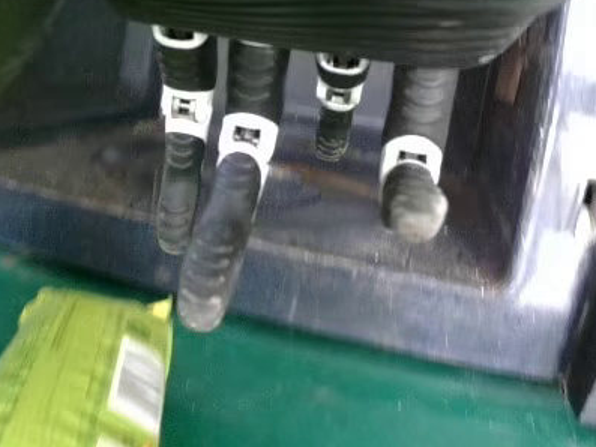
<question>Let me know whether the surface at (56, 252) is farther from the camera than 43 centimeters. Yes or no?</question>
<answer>No</answer>
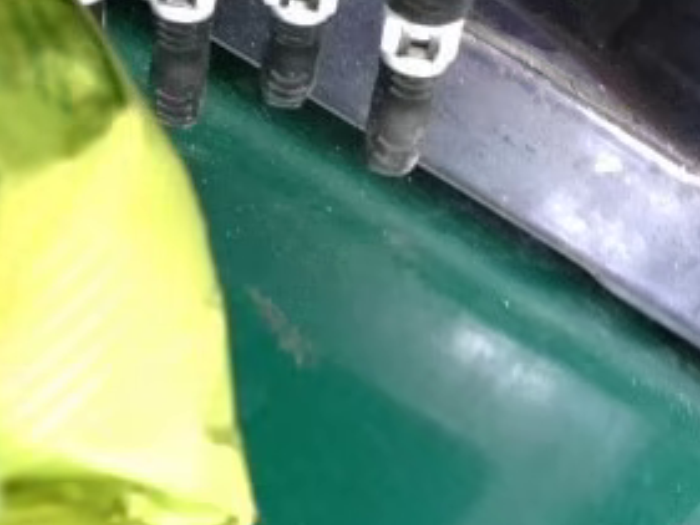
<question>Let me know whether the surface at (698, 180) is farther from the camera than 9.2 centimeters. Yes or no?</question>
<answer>Yes</answer>
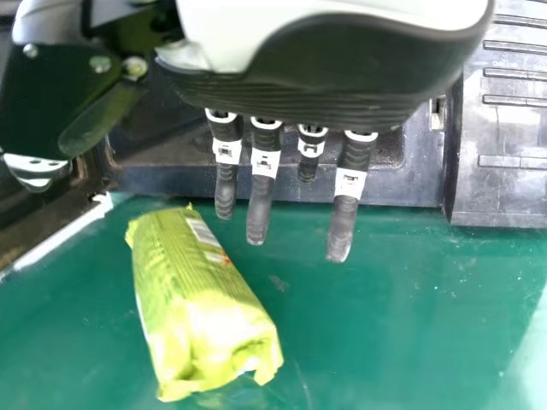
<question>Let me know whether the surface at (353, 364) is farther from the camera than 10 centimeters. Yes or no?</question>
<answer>Yes</answer>
